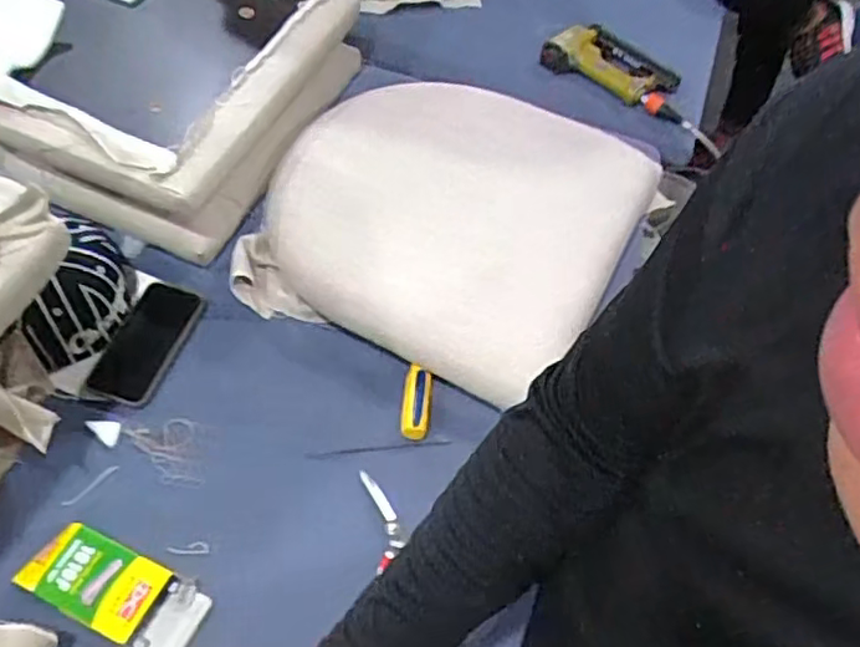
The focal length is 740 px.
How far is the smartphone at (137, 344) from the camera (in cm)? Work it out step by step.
Edge pixels: (181, 288), (111, 400)
Actual size across the view ≈ 15.8 cm
Apparent size = √((181 - 111)² + (400 - 288)²) = 132 px
Distance from the camera = focal length · actual size / apparent size = 740 · 15.8 / 132 = 88.6 cm
